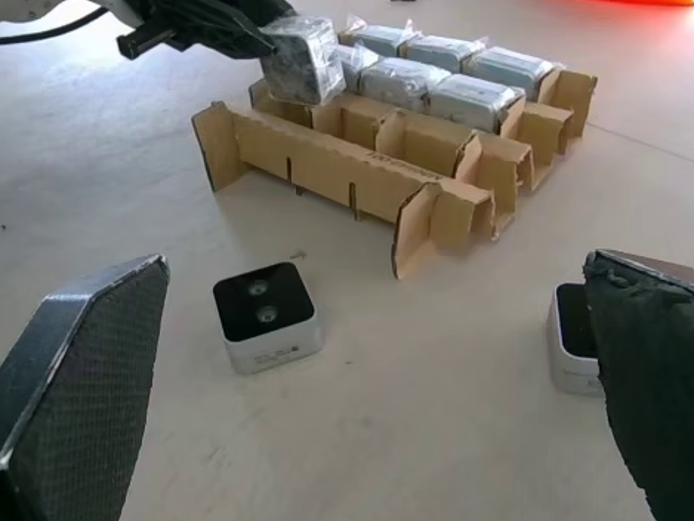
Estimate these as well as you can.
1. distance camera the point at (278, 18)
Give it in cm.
31.3
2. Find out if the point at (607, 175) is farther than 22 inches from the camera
No
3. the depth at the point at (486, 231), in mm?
294
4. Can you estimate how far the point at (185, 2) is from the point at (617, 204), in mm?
254
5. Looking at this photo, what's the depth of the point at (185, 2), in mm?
303
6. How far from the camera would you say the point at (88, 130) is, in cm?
41.2
